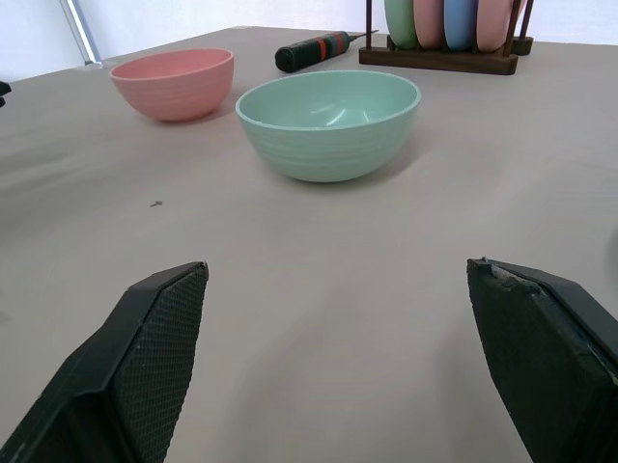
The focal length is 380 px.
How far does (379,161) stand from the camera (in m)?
0.250

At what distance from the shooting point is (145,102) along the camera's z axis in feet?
1.202

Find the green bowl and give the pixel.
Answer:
[330, 121]

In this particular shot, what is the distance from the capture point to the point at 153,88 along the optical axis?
350 mm

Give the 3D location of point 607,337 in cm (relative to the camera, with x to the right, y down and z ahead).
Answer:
(4.9, 1.7, 6.0)

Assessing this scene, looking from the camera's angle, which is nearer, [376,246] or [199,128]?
[376,246]

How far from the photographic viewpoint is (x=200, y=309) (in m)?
0.096

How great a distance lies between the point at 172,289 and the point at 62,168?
335 millimetres

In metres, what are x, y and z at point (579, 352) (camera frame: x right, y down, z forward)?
(0.044, 0.019, 0.060)

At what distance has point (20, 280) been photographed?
0.730ft

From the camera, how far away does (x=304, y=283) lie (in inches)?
7.81

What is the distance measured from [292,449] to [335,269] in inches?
3.92

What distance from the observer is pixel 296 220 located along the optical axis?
9.70 inches

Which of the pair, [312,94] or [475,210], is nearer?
[475,210]

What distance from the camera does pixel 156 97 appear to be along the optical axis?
360mm

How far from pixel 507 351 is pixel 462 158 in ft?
0.808

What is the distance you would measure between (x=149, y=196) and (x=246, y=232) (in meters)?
0.098

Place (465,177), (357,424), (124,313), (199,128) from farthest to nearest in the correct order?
(199,128), (465,177), (357,424), (124,313)
